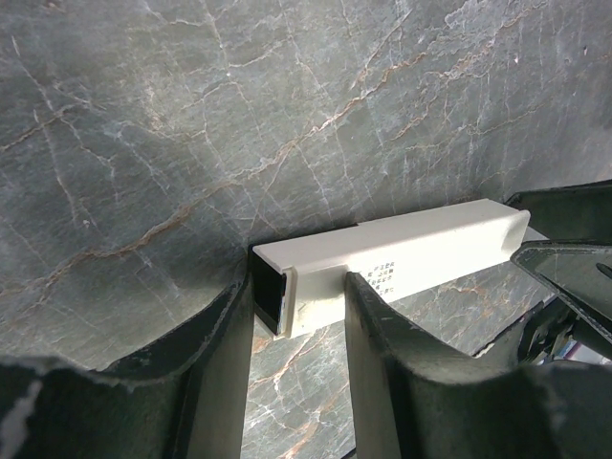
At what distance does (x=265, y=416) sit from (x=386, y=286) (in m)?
0.089

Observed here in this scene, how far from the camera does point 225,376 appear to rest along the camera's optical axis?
87 mm

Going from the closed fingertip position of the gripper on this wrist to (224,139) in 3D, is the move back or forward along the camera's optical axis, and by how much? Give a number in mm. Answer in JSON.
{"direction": "back", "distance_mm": 24}

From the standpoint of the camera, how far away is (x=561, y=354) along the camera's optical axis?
17.07 inches

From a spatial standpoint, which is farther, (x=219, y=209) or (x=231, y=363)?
(x=219, y=209)

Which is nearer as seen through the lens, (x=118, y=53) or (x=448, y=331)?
(x=118, y=53)

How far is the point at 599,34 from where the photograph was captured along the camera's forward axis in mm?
238

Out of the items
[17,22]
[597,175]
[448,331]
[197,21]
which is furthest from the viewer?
[597,175]

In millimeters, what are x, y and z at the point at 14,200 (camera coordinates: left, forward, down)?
(71, 99, -7)

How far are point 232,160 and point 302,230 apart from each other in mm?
44

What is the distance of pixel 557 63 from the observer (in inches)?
8.81

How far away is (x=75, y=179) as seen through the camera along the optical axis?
106mm

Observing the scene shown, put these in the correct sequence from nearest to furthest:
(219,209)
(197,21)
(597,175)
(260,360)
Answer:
1. (197,21)
2. (219,209)
3. (260,360)
4. (597,175)

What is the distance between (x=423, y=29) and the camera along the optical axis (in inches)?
6.12

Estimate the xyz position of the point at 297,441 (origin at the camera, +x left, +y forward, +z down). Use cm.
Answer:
(0.4, 22.3, 11.5)

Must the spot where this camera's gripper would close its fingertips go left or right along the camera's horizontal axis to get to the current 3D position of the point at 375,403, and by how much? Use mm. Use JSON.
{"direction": "right", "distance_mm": 17}

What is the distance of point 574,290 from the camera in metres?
0.201

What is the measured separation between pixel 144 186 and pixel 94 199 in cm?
1.4

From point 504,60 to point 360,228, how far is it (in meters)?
0.108

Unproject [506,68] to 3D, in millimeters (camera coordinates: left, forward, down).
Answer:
(-96, 197, -77)

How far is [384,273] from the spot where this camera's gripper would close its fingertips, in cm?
3.7

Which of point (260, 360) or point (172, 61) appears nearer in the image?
point (172, 61)

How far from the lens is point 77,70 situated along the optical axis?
9.6 cm

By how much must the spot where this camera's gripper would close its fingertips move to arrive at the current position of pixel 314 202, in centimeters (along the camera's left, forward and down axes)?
(-0.6, 0.9, -2.9)

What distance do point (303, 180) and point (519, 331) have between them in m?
0.316

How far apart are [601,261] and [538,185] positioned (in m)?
0.094

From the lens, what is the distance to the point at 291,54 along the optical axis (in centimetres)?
12.7
